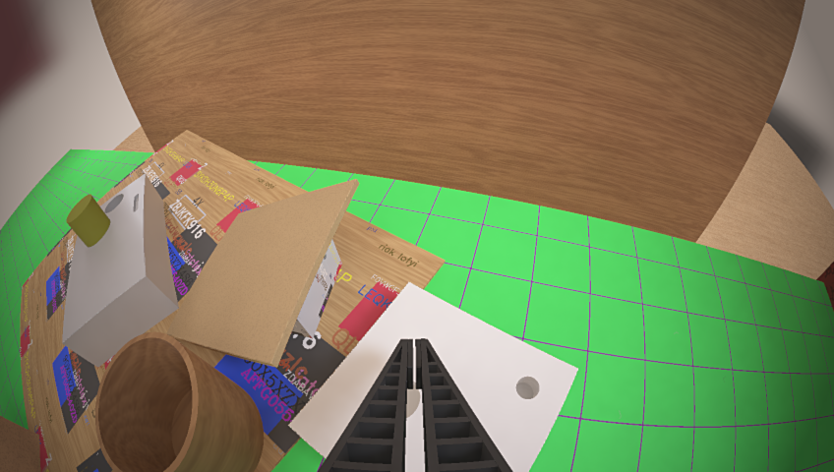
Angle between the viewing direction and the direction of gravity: 42°
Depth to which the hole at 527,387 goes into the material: 0.013 m
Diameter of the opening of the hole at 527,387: 0.013 m
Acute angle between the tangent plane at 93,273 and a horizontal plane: 0°
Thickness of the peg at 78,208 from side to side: 0.040 m
